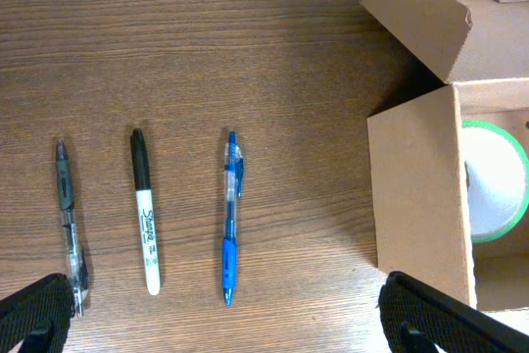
[request] Which way, up or down in the image, would the blue pen at pixel column 234, row 161 have to slide to end up at the box at pixel column 476, row 38?
[reply] up
[request] Which way does the white marker at pixel column 138, row 147 have to go in the picture to reach the box at pixel column 476, row 38? Up or down?
[reply] up
[request] Taking the box at pixel column 476, row 38 as the fixed target, in which direction, right or left, must the blue pen at pixel column 234, row 161 travel within the frame?
[reply] right
[request] Tell me if the gripper is on the right or left side of the grey pen at pixel column 79, row 278 as shown in the photo.
[reply] right
